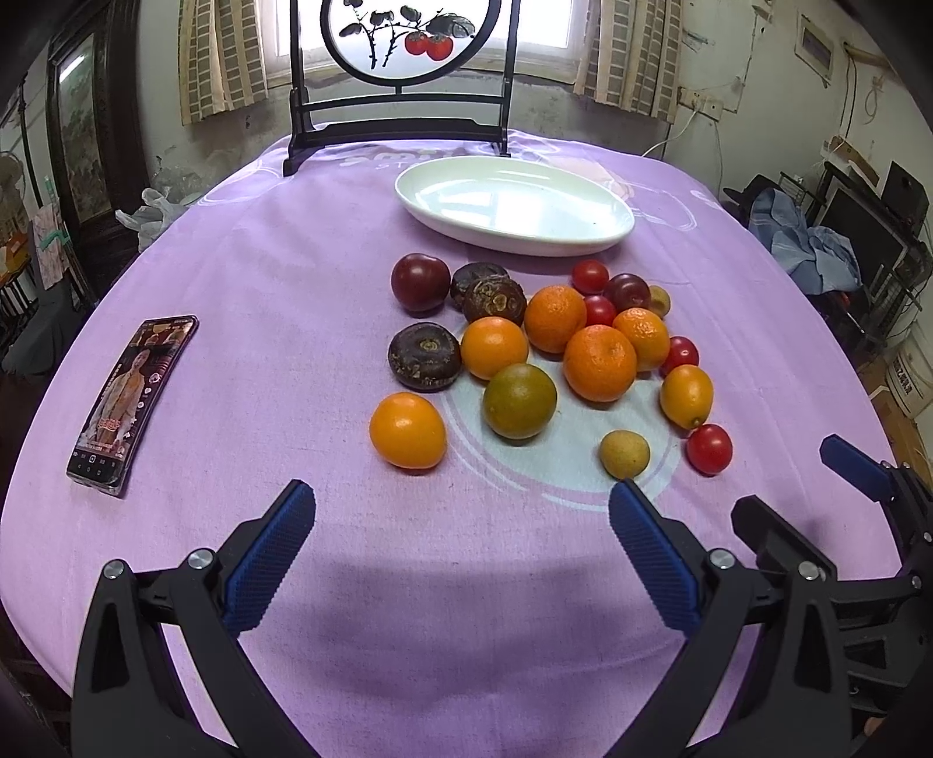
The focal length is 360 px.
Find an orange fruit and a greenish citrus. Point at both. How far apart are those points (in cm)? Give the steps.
Orange fruit: at (409, 430), depth ≈ 15.9 cm
Greenish citrus: at (519, 401), depth ≈ 16.9 cm
Gap across the image ≈ 5.3 cm
Depth gap = 16.9 − 15.9 = 1.0 cm
Total distance = √(gap across the image² + depth gap²) = √(5.3² + 1.0²) = 5.4 cm
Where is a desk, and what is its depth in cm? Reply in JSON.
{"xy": [292, 362], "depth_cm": 21.5}
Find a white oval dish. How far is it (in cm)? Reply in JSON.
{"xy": [514, 204], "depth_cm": 36.6}
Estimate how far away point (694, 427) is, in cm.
18.0
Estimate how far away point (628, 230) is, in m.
0.286
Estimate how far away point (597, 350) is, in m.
0.189
